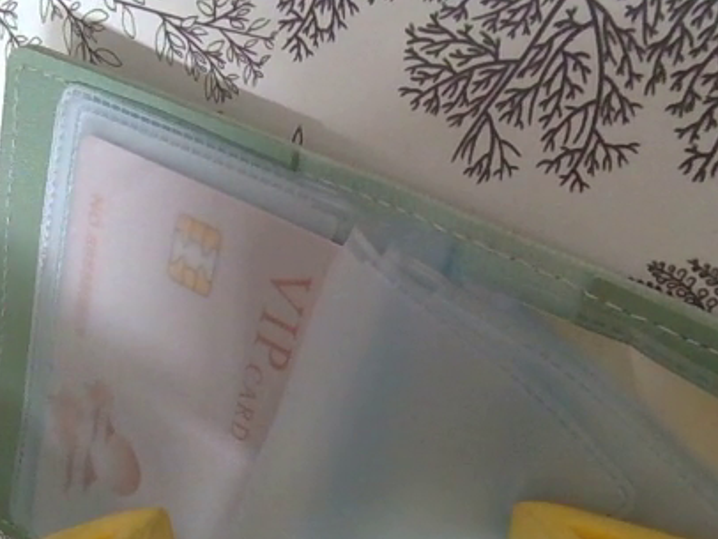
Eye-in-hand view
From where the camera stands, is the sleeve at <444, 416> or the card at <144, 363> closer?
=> The sleeve.
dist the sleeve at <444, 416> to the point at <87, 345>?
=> 0.067 m.
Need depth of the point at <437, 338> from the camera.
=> 0.092 m.
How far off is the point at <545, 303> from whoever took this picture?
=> 0.089 m.
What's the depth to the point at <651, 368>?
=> 0.084 m.
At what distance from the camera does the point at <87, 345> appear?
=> 0.122 m.
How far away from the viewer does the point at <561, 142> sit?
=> 0.086 m.
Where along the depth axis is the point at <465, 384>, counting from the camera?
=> 0.092 m.
